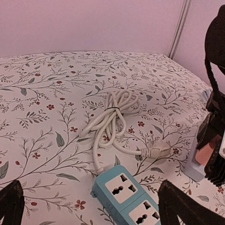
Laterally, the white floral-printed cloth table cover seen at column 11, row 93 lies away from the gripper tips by 7.4 in to the left.
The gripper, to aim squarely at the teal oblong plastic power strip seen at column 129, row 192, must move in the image down.
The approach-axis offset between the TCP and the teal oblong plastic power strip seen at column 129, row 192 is 2.3 in.
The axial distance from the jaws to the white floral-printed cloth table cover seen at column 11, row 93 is 10.7 in.
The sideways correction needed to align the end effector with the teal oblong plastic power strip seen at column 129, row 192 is 2.0 in to the right.
